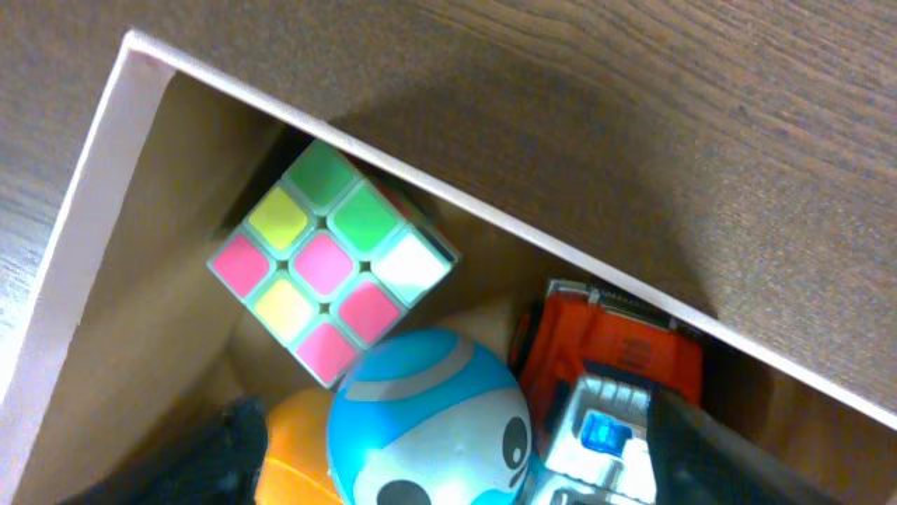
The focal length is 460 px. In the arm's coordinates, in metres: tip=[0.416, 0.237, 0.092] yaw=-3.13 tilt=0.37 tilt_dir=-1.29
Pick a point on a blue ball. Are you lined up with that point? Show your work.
Blue ball: pixel (428, 422)
Spot straight below the gripper: (455, 371)
Offset right in the image ~ -0.006 m
Offset up in the image ~ -0.011 m
Image right, in the arm's axes = (cos(yaw), sin(yaw)) = (cos(-3.13), sin(-3.13)) = (-1.000, -0.012)
Image up, in the arm's axes = (-sin(yaw), cos(yaw)) = (0.012, -1.000)
Move = offset right * image right + offset up * image up = -0.006 * (-1.000, -0.012) + (-0.011) * (0.012, -1.000) = (0.006, 0.011) m
Goal = tip + move = (0.416, 0.237) + (0.006, 0.011) = (0.422, 0.248) m
Length of the move = sqrt(0.006**2 + 0.011**2) = 0.013 m
Lined up (within 0.02 m)? 0.013 < 0.02, so yes
